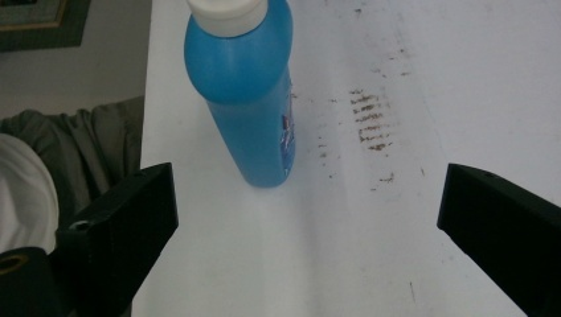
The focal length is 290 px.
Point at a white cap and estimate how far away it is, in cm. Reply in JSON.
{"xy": [226, 17], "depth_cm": 11.8}
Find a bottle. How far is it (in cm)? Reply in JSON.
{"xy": [238, 36], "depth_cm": 13.1}
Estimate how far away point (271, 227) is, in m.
0.26
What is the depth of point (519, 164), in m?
0.27
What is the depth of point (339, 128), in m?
0.29
